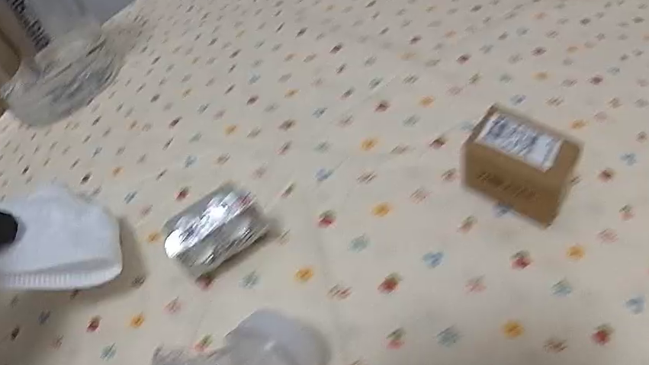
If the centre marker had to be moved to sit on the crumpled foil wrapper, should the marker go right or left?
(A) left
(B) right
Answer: (A)
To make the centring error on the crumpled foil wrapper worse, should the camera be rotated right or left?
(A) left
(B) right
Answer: (B)
